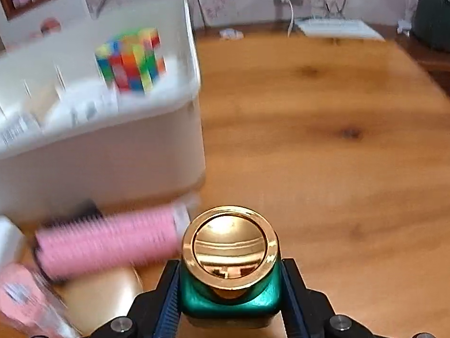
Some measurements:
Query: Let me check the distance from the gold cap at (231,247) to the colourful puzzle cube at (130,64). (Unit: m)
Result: 0.257 m
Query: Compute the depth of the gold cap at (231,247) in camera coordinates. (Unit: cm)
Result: 9.8 cm
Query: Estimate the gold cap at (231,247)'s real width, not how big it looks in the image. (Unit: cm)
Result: 3.2 cm
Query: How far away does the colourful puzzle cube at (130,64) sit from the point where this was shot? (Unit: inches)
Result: 10.9 in
